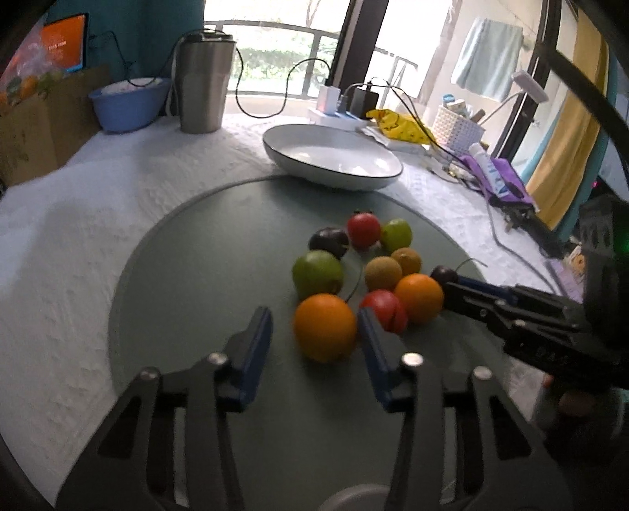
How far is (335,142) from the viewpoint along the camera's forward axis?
0.338 meters

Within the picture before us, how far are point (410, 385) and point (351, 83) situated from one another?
598mm

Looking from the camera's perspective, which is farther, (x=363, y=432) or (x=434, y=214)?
(x=434, y=214)

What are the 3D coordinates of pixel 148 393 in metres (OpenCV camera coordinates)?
(-0.053, 0.045, 0.054)

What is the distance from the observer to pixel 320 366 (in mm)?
122

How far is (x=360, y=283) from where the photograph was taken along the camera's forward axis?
169mm

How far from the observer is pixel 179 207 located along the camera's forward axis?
0.187 m

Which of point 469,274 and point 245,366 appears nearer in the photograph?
point 245,366

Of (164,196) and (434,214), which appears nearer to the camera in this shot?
(164,196)

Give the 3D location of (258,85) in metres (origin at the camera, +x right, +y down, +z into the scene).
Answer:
(-0.435, -1.364, 1.575)

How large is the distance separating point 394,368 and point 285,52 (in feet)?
6.996

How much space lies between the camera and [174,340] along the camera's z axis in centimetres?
11.2

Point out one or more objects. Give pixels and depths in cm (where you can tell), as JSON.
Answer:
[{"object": "round grey mat", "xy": [197, 275], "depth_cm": 14.5}, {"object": "blue bowl", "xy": [130, 102]}, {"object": "steel tumbler", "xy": [203, 87], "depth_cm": 25.7}, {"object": "empty white bowl", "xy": [334, 157], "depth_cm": 31.2}, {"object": "cardboard box", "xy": [35, 122]}]

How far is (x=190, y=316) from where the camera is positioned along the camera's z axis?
12.5 centimetres

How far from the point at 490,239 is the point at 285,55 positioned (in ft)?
6.582

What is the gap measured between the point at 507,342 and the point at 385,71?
7.840ft

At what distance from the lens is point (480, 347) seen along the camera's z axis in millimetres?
147

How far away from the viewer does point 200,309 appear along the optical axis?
13.0 centimetres
